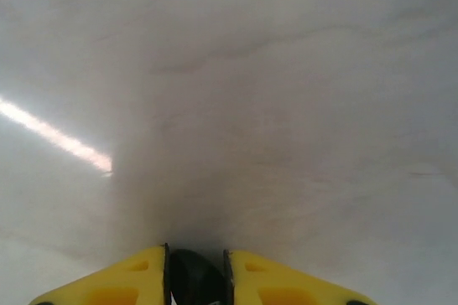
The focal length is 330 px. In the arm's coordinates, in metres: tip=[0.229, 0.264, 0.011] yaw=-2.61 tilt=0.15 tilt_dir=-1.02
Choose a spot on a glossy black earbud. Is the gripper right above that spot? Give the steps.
Glossy black earbud: pixel (194, 281)
Going straight down, the gripper lands at: (198, 266)
Gap right in the picture ≈ 0.000 m
Gap up in the picture ≈ 0.001 m
Picture right, in the arm's axes = (cos(yaw), sin(yaw)) = (cos(-2.61), sin(-2.61)) = (-0.862, -0.507)
Picture up, in the arm's axes = (-sin(yaw), cos(yaw)) = (0.507, -0.862)
Move = gap right × picture right + gap up × picture up = 0.000 × (-0.862, -0.507) + 0.001 × (0.507, -0.862) = (0.001, -0.001) m
Target = tip + move = (0.229, 0.264) + (0.001, -0.001) = (0.230, 0.263) m
Distance to move = √(0.001² + (-0.001)²) = 0.001 m
Lined up (within 0.02 m)? 0.001 < 0.02, so yes
